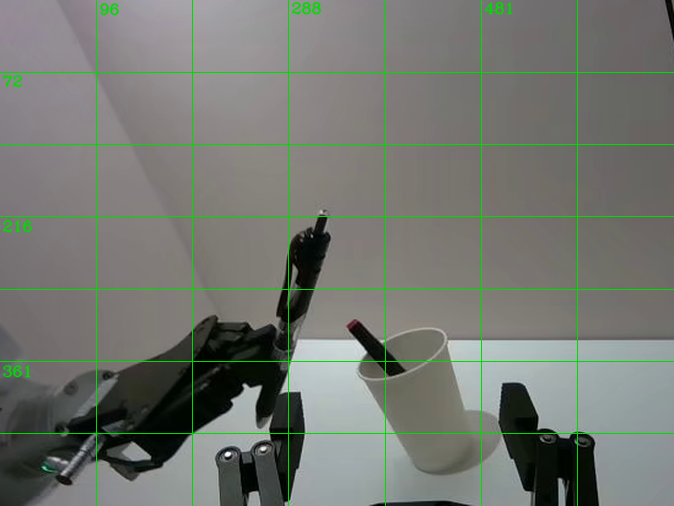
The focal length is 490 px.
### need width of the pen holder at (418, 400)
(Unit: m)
roughly 0.07 metres

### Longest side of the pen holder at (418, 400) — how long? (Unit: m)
It's about 0.13 metres long.

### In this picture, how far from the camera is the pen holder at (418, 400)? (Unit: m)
0.42 metres from the camera.

